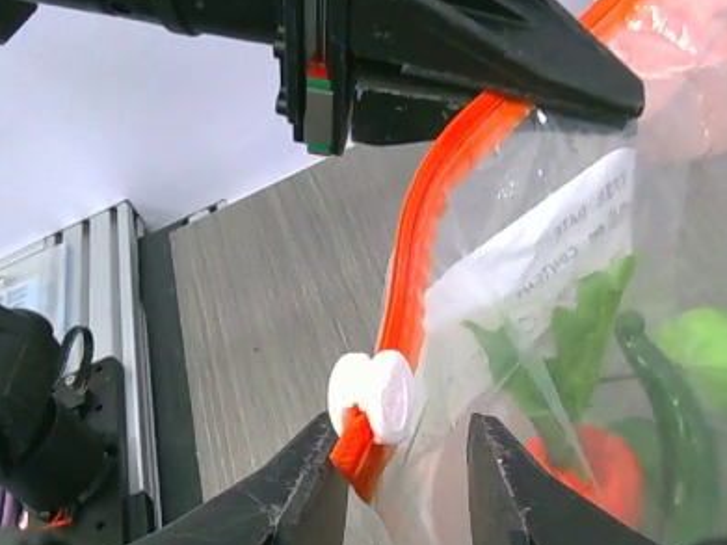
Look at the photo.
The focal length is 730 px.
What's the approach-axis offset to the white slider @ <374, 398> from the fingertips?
8 mm more.
